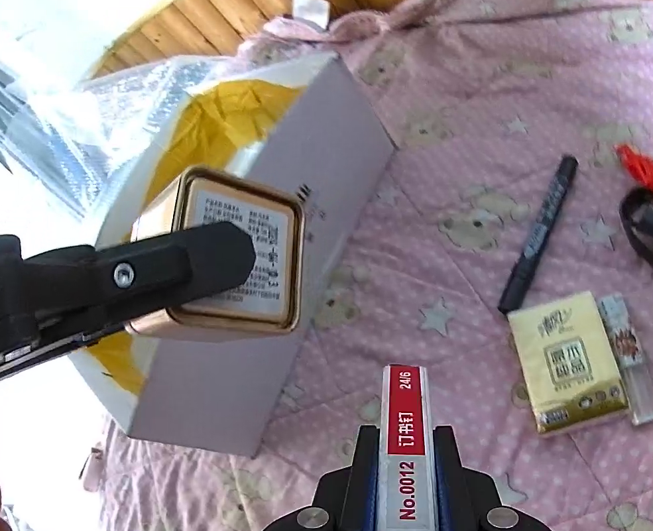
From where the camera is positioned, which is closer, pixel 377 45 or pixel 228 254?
pixel 228 254

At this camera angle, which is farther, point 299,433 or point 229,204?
point 299,433

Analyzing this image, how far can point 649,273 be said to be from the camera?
0.656 ft

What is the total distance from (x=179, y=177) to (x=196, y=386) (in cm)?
17.9

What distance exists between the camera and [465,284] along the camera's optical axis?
272 millimetres

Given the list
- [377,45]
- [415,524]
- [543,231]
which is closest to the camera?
[415,524]

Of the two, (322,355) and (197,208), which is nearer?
(197,208)

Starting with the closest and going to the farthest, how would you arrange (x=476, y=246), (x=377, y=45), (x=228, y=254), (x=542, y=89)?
1. (x=228, y=254)
2. (x=476, y=246)
3. (x=542, y=89)
4. (x=377, y=45)

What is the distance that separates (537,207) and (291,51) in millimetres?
489

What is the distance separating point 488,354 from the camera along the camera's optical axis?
23.8 centimetres

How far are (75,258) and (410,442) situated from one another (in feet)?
0.31

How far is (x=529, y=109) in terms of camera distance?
1.031ft

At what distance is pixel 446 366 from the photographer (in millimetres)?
250

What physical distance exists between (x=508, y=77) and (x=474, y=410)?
0.30m

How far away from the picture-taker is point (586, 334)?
188 millimetres

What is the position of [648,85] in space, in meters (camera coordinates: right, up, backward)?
(0.263, 0.174, -0.248)

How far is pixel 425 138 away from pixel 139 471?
452 mm

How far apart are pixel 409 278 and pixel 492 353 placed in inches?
3.47

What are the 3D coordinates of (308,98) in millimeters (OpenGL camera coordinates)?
(-17, 122, -281)

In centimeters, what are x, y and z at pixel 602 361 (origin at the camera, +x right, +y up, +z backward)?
(14.5, -4.7, -17.6)

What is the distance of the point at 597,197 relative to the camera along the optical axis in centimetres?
24.4

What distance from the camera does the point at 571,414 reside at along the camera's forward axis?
6.82 inches

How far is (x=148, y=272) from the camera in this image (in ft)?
0.29
